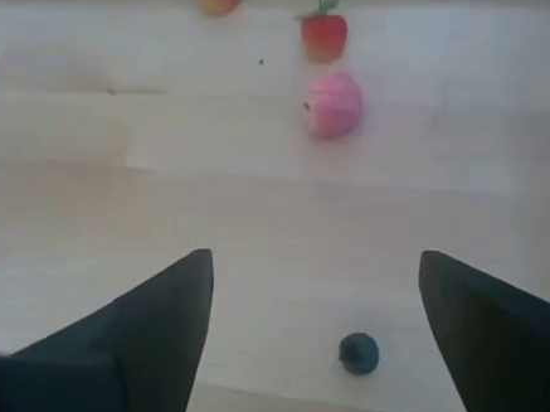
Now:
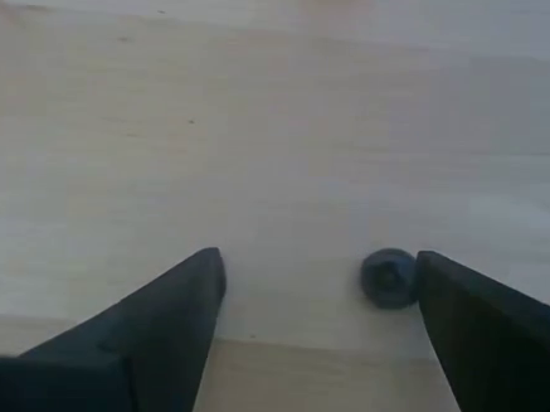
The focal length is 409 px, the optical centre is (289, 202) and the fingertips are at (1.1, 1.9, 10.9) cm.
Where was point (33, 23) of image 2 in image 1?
[143, 180]
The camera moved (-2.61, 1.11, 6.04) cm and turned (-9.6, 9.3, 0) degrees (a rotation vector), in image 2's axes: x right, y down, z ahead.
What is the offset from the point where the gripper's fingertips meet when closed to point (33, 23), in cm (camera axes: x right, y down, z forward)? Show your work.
Match in image 1: (143, 180)
Lens distortion: small
Corrected for the turn = (143, 180) rotated by (9.6, -9.3, 0) degrees = (58, 105)
Disparity in y = 105 - 23 = 82 px
Pixels from centre = 105 - 202 = -97 px
Depth = (focal length * move down - pixels from centre * move ahead) / disparity = (409 * 1.11 - (-97) * 6.04) / 82 = (453.99 - (-585.88)) / 82 = 1039.87 / 82 = 12.7 cm
Right of the camera ~ -8.1 cm
Down from the camera ~ -5.6 cm
From the fingertips = (right, down, depth) - fingertips = (-8.1, -5.6, 12.7) - (1.1, 1.9, 10.9) = (-9.2, -7.5, 1.8) cm
If I closed now, would that point be between the fingertips? no
